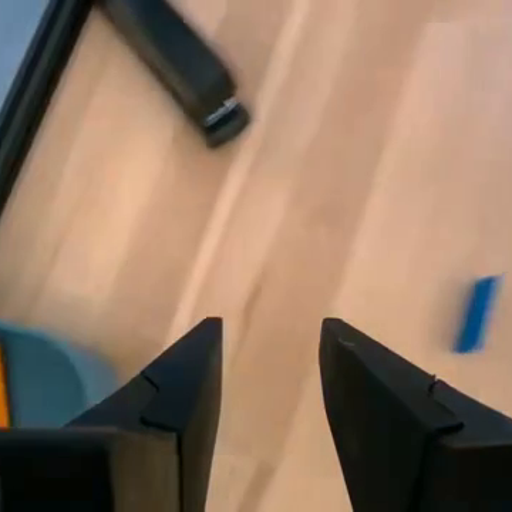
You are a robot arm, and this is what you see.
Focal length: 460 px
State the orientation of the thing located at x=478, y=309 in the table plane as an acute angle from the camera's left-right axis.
71 degrees
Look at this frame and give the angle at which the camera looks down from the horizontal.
79 degrees
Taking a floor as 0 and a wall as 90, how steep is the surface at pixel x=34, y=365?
6 degrees
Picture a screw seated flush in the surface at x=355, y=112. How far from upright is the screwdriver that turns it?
0 degrees
